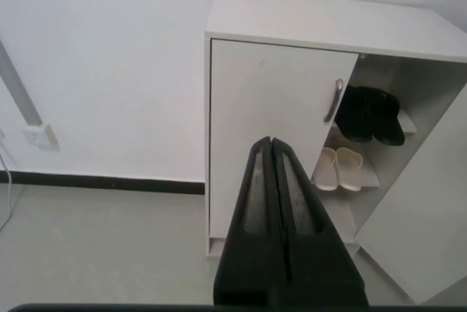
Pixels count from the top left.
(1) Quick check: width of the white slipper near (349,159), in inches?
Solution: 3.1 in or so.
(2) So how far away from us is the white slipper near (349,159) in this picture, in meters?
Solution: Roughly 0.905 m.
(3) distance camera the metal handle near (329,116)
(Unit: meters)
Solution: Depth: 0.573 m.
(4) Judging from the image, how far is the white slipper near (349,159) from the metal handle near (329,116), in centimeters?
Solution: The distance is about 38.0 cm.
